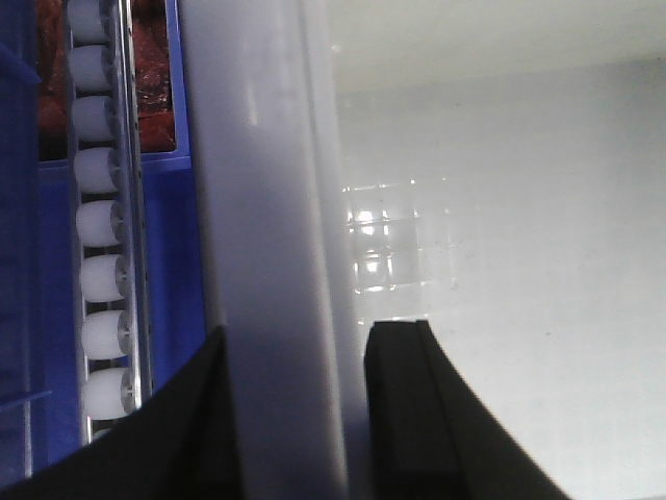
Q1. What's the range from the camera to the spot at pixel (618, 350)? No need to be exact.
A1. It's about 0.30 metres away.

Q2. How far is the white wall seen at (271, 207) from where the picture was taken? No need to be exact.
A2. About 0.08 metres.

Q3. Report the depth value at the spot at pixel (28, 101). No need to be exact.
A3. 0.32 metres from the camera.

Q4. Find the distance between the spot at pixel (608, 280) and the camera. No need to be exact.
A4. The camera is 0.30 metres from the spot at pixel (608, 280).

